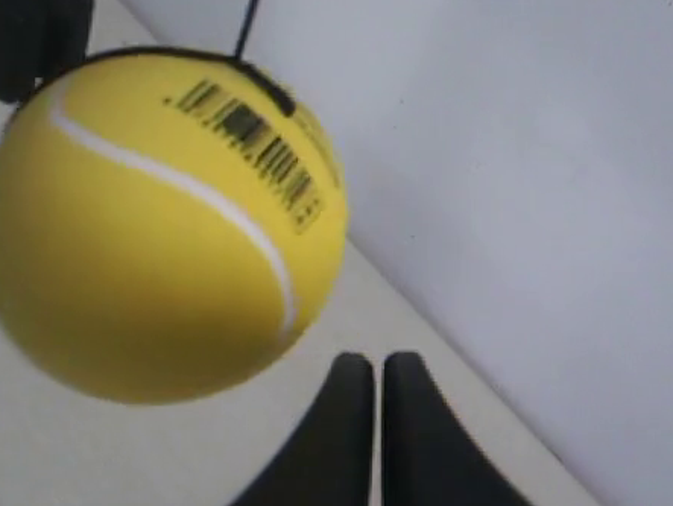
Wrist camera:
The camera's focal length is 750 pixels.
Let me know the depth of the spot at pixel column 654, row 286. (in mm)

around 317 millimetres

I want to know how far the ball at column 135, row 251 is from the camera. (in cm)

around 10.2 centimetres

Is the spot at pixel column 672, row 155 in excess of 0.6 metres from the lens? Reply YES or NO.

NO

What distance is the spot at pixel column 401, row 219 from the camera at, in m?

around 0.425 metres

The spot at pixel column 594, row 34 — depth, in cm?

around 31.3 centimetres

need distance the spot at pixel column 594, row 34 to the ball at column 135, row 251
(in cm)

around 26.9 centimetres

